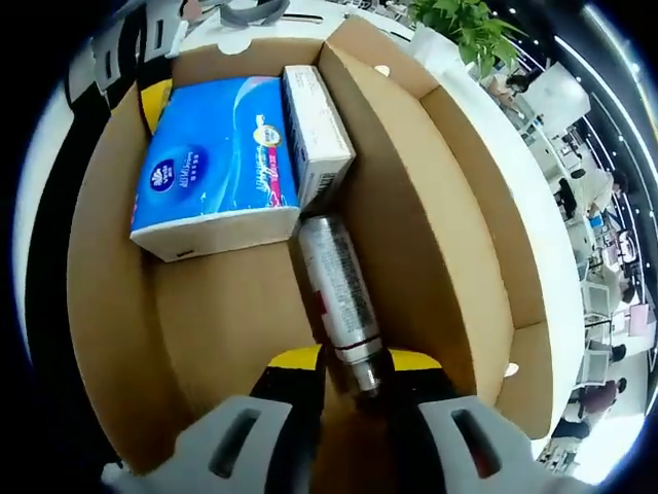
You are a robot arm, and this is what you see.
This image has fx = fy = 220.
[request] For this image, determine the depth of the point at (171, 153).
[reply] 8 cm
[request] What's the camera's distance to the point at (345, 316)?
[reply] 12 cm
[request] Determine whether the point at (371, 215) is located at a distance greater than 6 cm from the camera. Answer yes or no.
[reply] yes
[request] How much distance lies between the point at (171, 153) and the point at (460, 151), point to point?
[reply] 25 cm
